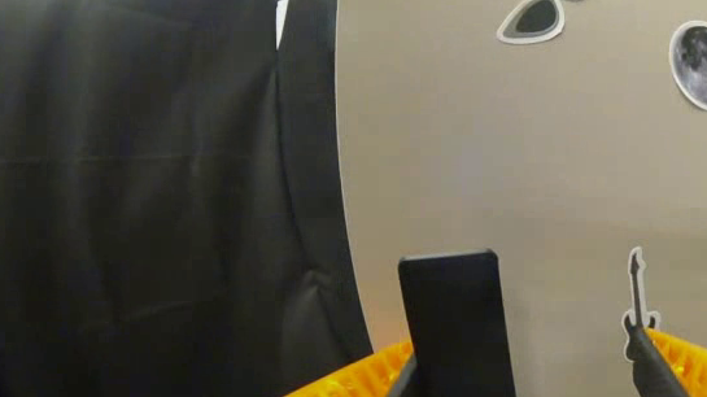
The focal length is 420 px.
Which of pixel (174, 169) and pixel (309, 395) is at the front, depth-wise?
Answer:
Pixel (309, 395)
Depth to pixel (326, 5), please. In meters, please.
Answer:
1.22 m
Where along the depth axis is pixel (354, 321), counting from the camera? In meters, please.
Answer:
1.22 m
